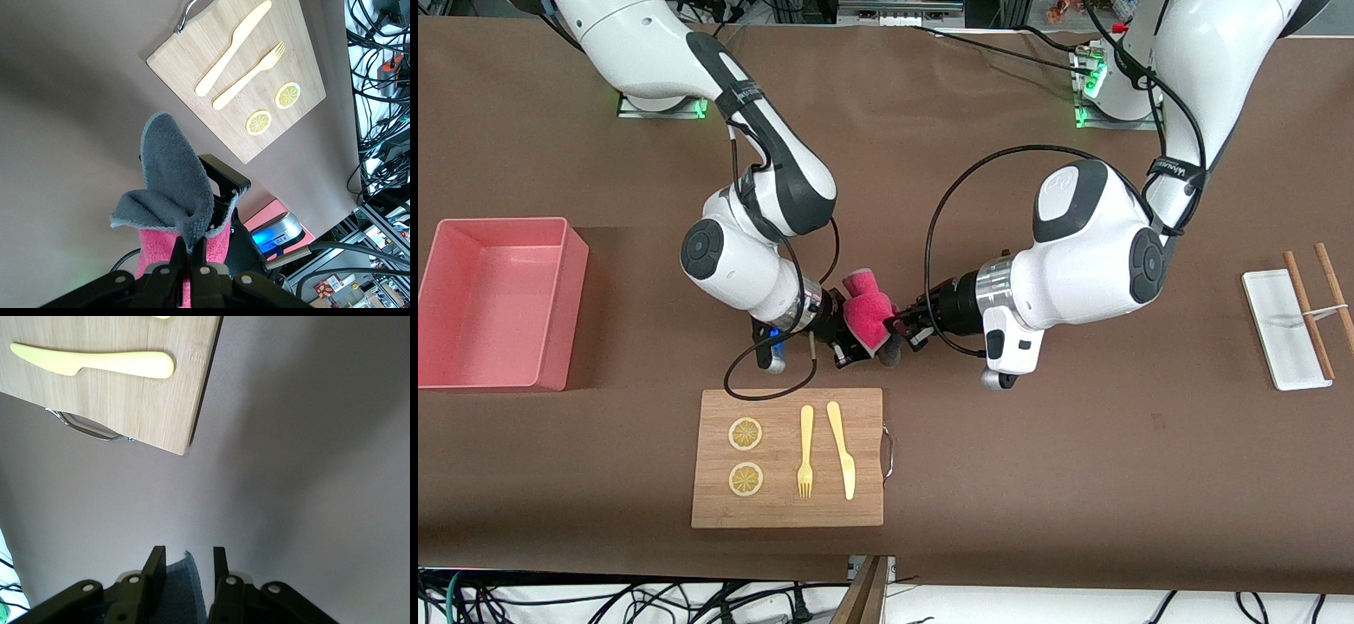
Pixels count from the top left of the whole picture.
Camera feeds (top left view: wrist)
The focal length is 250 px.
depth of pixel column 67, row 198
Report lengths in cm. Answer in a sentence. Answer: Looking through the camera, pixel column 67, row 198 is about 46.5 cm away.
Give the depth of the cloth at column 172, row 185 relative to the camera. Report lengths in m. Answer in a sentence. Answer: From the viewpoint of this photo, the cloth at column 172, row 185 is 0.195 m away.
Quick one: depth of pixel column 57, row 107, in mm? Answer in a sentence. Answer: From where the picture was taken, pixel column 57, row 107 is about 359 mm away.
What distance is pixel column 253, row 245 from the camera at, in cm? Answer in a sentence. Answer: The range from the camera to pixel column 253, row 245 is 31.2 cm.
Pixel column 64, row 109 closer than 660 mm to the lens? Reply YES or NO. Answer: YES.
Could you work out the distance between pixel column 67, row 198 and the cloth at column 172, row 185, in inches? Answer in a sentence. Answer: The Euclidean distance from pixel column 67, row 198 to the cloth at column 172, row 185 measures 14.2 in.
